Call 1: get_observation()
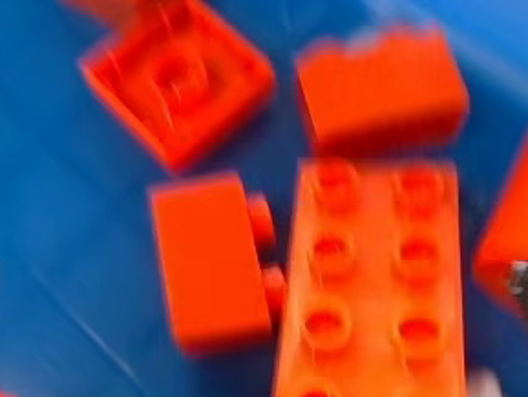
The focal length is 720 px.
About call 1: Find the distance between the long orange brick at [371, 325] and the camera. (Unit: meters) 0.128 m
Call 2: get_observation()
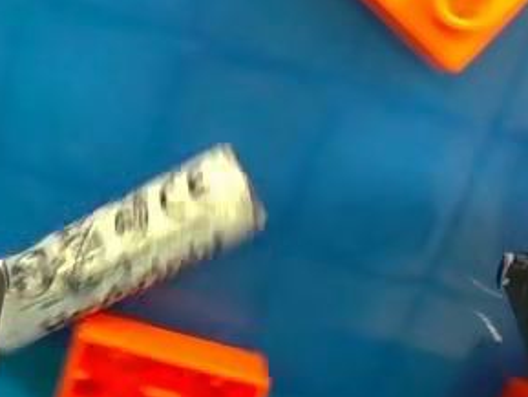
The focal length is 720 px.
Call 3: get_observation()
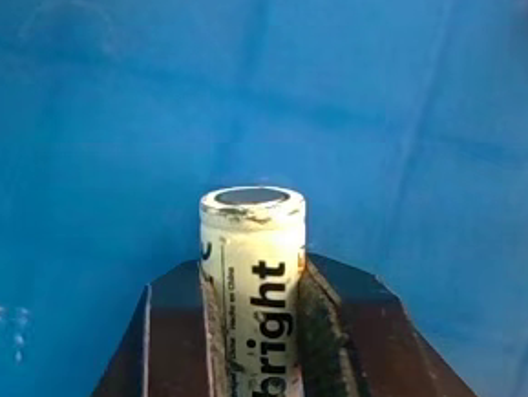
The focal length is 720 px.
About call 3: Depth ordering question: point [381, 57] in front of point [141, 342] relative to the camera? No
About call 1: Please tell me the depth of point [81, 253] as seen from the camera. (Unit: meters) 0.156 m
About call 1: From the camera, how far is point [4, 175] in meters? 0.163 m
